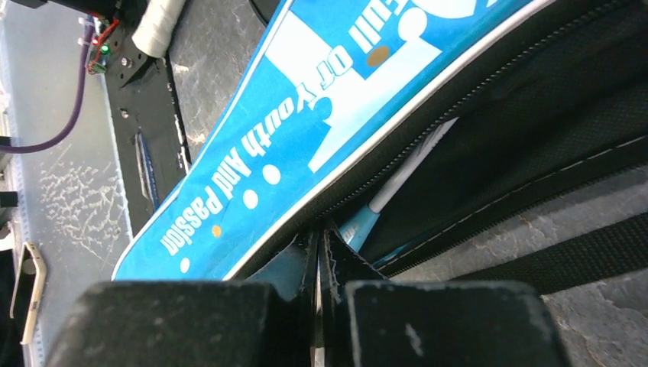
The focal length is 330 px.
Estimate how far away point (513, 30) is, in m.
0.110
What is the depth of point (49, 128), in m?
0.502
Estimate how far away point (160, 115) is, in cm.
32.6
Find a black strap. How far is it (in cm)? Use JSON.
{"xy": [606, 252], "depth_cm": 13.6}
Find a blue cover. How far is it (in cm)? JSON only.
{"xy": [351, 59], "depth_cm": 15.2}
